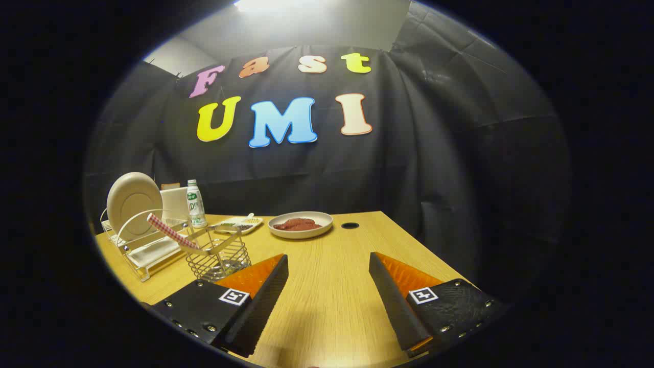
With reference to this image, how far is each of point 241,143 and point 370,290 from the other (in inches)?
34.02

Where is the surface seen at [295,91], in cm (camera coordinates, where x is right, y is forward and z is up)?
(-20.0, 76.0, 63.5)

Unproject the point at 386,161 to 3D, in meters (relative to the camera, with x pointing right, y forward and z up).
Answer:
(0.269, 0.786, 0.164)

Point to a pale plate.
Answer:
(134, 205)

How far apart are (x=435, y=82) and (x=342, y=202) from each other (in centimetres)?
87.3

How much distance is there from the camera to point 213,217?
22.92 inches

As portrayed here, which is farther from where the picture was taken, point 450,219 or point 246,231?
point 450,219

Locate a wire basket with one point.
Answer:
[219, 256]

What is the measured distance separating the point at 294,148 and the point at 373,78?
723 mm

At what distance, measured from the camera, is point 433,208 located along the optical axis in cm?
65.5

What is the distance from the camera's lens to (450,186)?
56.1cm

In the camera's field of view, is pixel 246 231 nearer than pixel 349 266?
No

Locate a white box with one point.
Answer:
[174, 203]

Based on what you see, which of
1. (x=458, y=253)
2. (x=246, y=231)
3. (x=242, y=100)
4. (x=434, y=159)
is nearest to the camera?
(x=246, y=231)

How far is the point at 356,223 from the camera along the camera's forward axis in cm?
46.2

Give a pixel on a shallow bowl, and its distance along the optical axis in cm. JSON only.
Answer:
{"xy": [301, 224], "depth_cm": 42.1}

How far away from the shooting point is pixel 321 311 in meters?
0.135

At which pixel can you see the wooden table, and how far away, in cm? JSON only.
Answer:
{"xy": [332, 307], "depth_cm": 14.2}

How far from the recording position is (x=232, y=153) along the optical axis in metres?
0.728

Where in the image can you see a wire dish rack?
[146, 250]

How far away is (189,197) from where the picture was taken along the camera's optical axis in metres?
0.414

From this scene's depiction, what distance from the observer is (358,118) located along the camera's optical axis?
2.592 ft

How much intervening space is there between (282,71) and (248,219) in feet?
3.248
